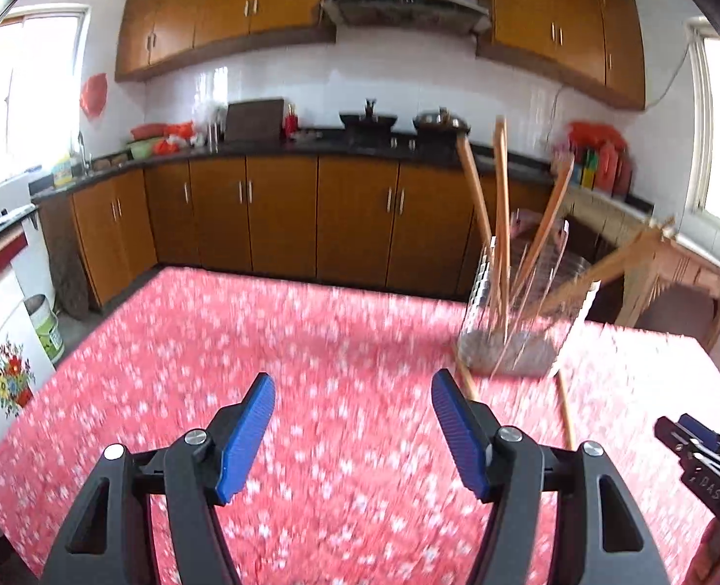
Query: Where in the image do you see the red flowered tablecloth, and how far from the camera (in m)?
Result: column 307, row 348, 0.3m
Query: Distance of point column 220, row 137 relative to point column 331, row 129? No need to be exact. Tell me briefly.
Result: Measured point to point, point column 331, row 129 and point column 220, row 137 are 0.8m apart.
